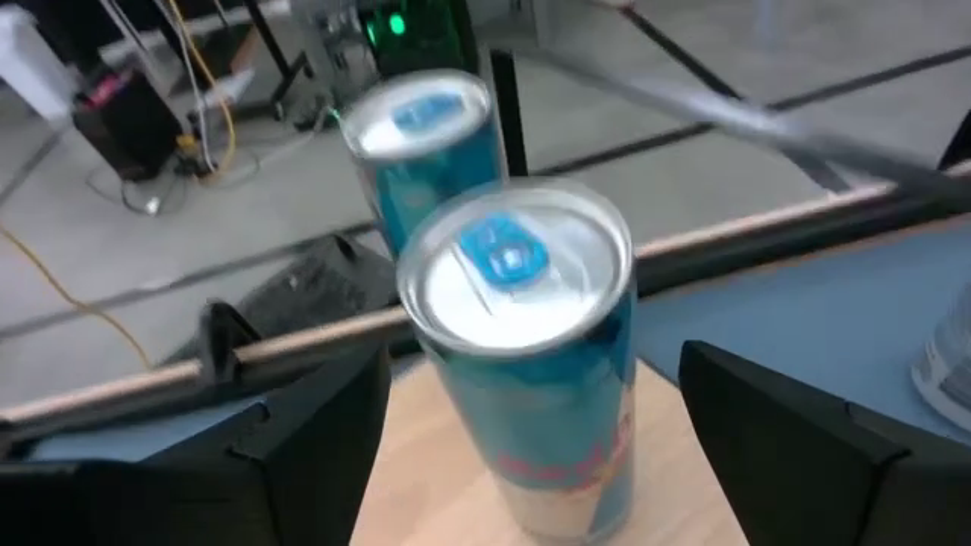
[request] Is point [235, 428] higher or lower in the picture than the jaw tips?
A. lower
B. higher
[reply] A. lower
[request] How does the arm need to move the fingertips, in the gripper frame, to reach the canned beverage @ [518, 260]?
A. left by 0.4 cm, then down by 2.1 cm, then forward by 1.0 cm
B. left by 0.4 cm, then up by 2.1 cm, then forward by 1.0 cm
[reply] B. left by 0.4 cm, then up by 2.1 cm, then forward by 1.0 cm
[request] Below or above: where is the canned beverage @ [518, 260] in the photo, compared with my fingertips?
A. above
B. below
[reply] A. above
